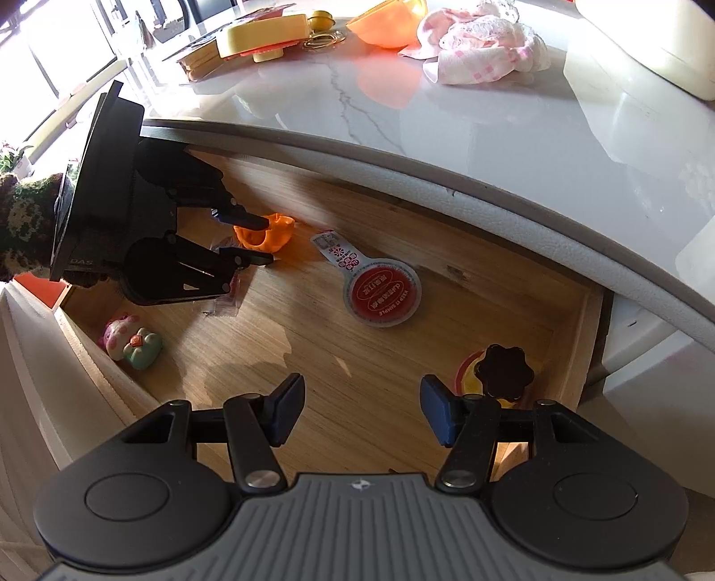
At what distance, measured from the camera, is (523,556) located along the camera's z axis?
35 mm

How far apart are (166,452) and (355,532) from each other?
0.143ft

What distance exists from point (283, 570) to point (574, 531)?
0.151ft

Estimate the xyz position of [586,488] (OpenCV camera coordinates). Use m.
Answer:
(0.043, 0.036, 0.046)

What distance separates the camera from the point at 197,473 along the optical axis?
0.172 feet

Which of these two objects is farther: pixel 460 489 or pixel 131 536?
pixel 460 489

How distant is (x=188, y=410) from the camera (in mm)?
74

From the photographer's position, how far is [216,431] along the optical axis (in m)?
0.076

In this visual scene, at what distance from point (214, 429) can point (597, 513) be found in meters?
0.089

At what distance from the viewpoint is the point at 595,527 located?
0.036 m

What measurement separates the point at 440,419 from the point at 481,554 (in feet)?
0.196

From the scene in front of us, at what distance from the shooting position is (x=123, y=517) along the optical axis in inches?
1.40

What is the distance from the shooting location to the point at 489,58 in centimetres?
9.5

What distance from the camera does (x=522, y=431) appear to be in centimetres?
7.9

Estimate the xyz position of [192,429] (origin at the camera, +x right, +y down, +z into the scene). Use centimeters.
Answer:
(-4.4, 3.2, 7.1)
